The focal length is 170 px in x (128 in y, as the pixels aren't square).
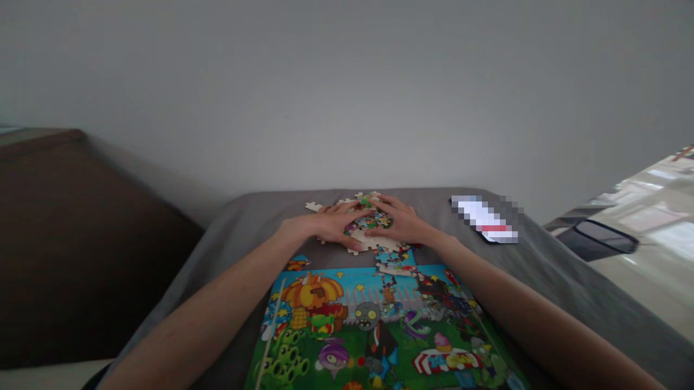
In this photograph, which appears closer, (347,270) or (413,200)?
(347,270)

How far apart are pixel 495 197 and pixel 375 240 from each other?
37.9 centimetres

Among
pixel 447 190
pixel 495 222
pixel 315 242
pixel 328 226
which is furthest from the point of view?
pixel 447 190

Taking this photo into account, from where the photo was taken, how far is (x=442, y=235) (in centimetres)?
30.3

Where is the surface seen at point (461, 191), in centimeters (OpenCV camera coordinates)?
(31.1, -1.8, 49.5)

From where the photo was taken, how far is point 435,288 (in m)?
0.267

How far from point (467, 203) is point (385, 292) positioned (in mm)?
325

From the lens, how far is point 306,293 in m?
0.250

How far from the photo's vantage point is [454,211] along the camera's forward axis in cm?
42.1

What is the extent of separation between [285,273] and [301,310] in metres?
0.068

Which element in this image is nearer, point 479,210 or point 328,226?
point 328,226

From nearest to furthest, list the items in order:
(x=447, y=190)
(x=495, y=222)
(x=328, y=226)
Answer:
(x=328, y=226) < (x=495, y=222) < (x=447, y=190)

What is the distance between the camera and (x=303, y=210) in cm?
39.0

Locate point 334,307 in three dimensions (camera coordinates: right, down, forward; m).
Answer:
(-0.025, 0.204, 0.238)

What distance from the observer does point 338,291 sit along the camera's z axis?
256 millimetres

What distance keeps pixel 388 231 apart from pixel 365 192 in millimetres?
164

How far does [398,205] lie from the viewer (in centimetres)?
35.6

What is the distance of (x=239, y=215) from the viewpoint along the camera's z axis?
0.363 m

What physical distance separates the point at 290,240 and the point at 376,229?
16.1 centimetres

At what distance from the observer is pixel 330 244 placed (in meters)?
0.321

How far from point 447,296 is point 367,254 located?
0.140 m

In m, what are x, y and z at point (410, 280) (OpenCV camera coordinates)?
(0.092, 0.180, 0.275)
